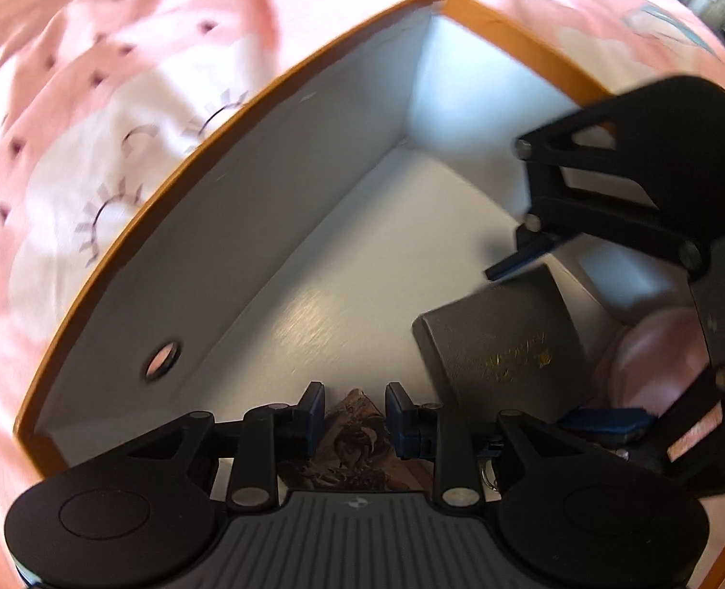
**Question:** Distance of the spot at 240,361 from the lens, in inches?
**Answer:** Around 5.9 inches

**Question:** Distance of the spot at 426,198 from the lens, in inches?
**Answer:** Around 7.0 inches

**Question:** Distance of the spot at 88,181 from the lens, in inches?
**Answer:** Around 5.8 inches

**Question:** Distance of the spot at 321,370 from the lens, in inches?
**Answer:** Around 6.1 inches

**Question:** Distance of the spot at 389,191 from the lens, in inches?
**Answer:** Around 6.9 inches

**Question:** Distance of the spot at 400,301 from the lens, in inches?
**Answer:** Around 6.4 inches

